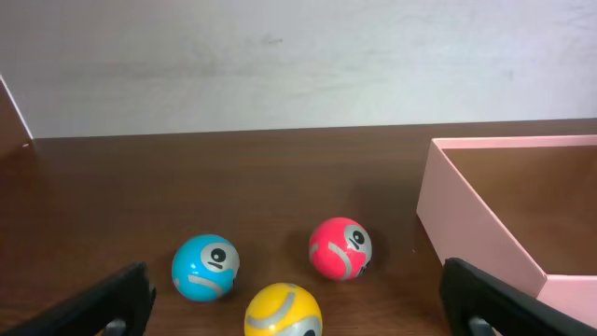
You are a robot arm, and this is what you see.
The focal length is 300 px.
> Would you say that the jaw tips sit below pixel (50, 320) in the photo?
no
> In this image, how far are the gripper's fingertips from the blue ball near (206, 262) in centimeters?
17.9
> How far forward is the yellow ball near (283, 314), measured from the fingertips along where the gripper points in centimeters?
7.2
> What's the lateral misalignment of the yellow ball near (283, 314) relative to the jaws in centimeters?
left: 1.1
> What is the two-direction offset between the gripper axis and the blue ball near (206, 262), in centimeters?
left: 7.7 / down: 10.8
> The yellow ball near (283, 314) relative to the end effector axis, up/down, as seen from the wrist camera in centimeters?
down: 10.9
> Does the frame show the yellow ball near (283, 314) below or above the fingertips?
below
